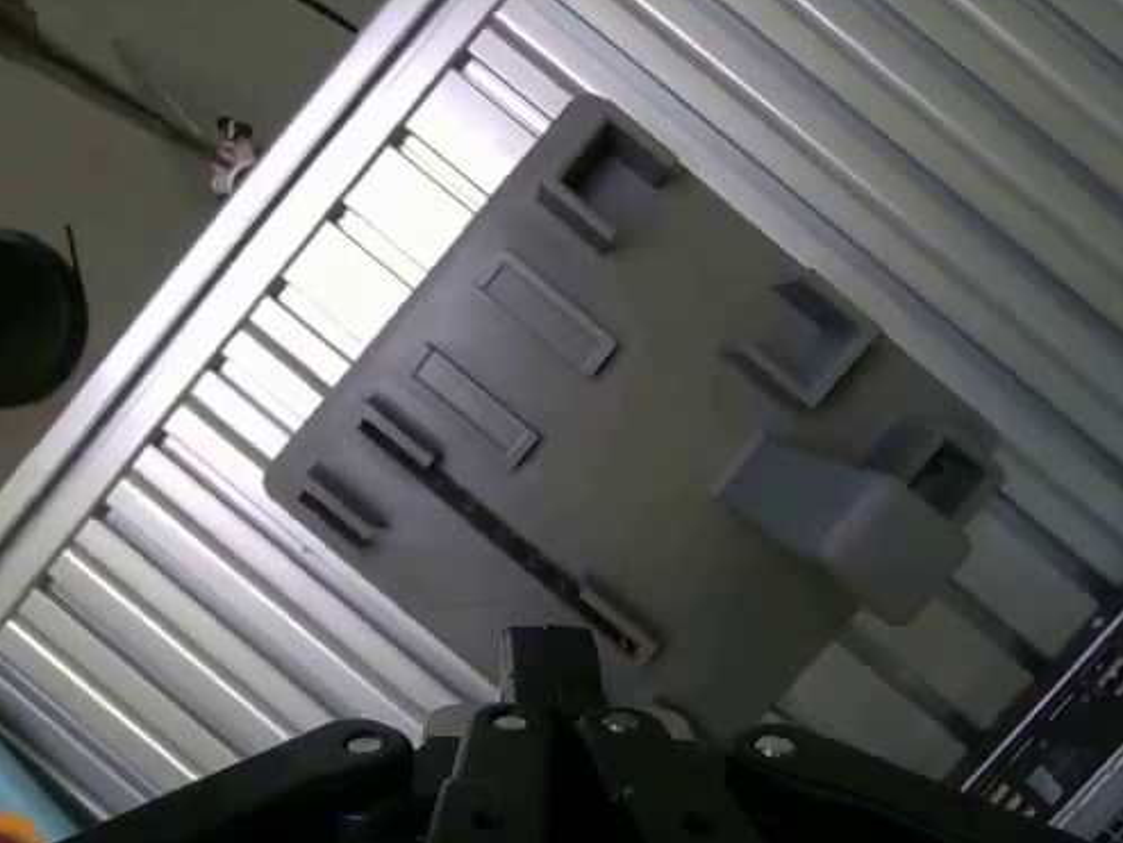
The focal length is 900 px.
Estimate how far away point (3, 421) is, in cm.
119.6
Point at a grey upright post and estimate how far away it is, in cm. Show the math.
Location: (844, 514)
Opposite edges: (812, 562), (878, 470)
Apparent size = √((878 − 812)² + (562 − 470)²) = 113 px
True size ≈ 2.8 cm
Distance = focal length × true size / apparent size = 900 × 2.8 / 113 = 22.3 cm
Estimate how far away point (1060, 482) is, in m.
0.355
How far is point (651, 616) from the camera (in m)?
0.358
